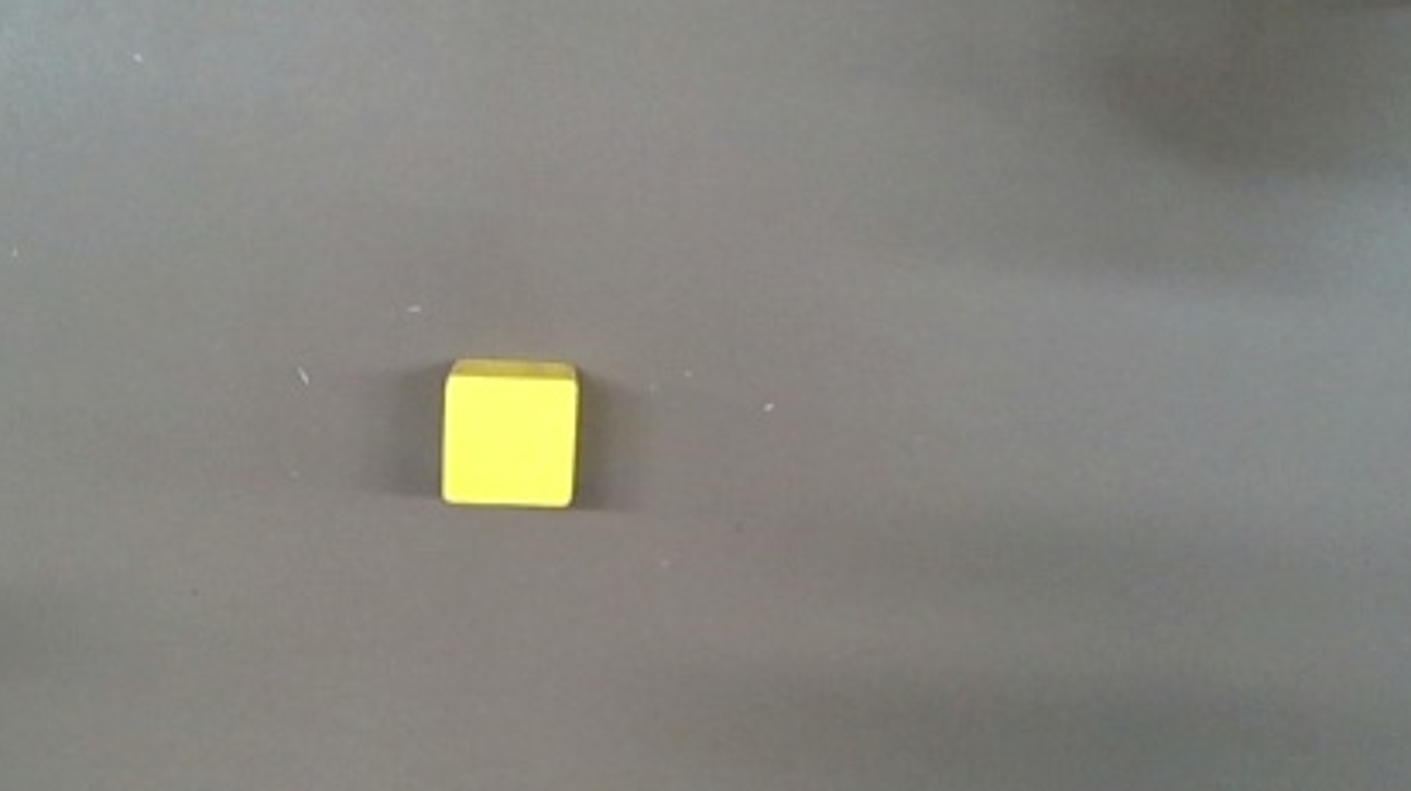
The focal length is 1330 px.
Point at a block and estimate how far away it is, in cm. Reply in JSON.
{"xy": [512, 436], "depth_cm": 49.8}
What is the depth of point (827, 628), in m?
0.56
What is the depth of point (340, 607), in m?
0.57
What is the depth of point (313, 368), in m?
0.55
